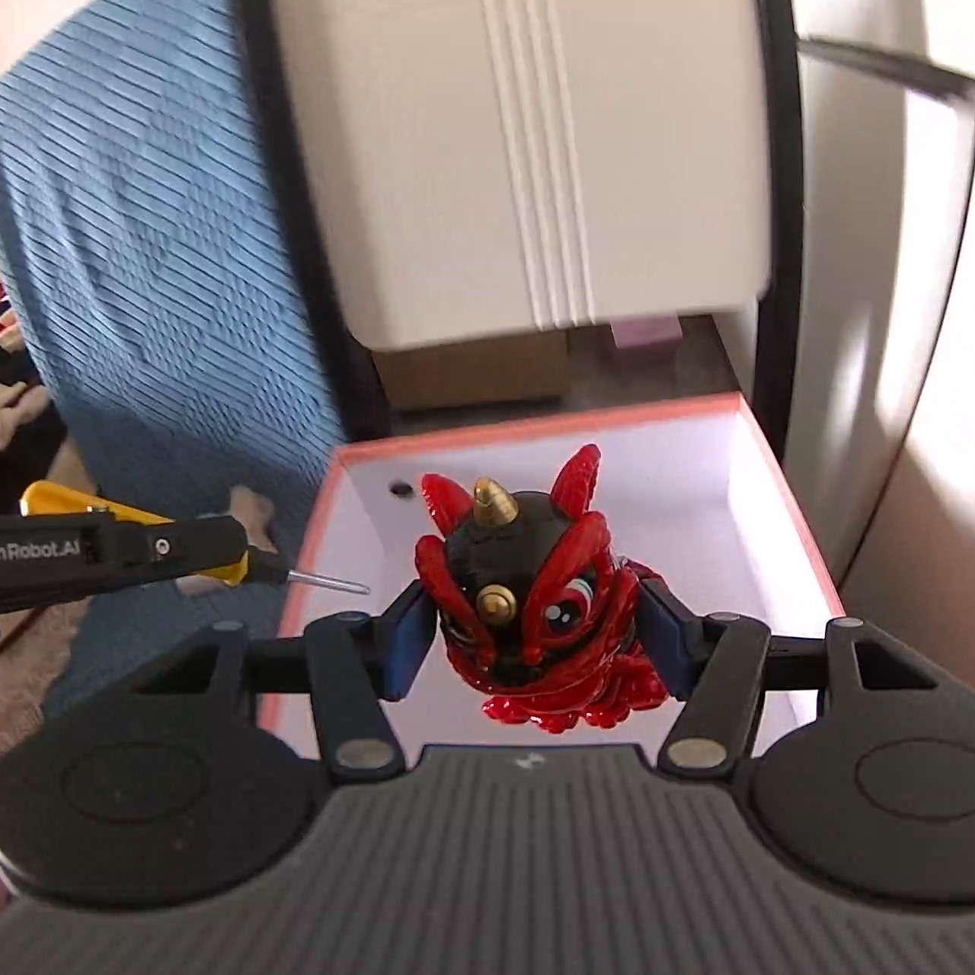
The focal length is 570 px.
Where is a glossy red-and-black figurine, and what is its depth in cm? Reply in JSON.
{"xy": [533, 595], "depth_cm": 11.5}
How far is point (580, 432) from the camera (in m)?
0.362
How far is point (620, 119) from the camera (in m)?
0.272
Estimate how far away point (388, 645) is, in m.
0.092
